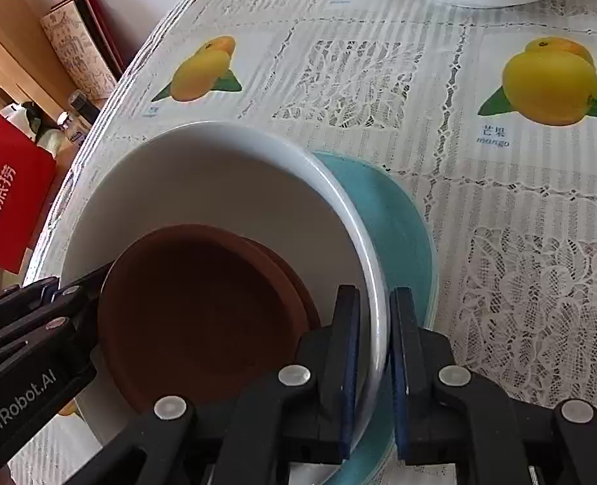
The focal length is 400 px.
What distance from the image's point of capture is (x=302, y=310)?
0.12m

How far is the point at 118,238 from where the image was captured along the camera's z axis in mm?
146

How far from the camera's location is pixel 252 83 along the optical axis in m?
0.26

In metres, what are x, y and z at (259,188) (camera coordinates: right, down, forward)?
(-0.014, -0.018, 0.137)

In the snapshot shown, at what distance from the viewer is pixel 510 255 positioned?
0.15m

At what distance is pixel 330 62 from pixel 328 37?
0.089ft

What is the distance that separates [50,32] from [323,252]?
2.521 feet

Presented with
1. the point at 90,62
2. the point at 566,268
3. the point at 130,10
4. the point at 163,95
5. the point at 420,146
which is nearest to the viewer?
the point at 566,268

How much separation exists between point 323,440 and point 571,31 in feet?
0.84

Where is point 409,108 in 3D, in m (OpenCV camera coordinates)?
(0.059, -0.072, 0.201)

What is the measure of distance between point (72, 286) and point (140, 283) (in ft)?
0.10

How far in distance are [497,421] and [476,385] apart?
12 millimetres

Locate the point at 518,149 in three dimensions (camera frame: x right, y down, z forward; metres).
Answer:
(0.107, -0.044, 0.170)

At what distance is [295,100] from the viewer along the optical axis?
0.765 feet

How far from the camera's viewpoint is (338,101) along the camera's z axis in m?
0.22

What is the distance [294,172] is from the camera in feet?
0.40

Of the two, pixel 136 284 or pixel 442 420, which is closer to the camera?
pixel 442 420

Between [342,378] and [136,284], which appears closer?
[342,378]

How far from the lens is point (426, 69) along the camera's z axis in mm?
207

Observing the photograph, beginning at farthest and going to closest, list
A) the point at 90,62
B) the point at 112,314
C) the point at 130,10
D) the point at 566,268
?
the point at 90,62, the point at 130,10, the point at 566,268, the point at 112,314

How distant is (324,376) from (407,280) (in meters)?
0.05

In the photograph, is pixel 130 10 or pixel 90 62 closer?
pixel 130 10

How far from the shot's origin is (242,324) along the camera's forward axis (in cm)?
13.0
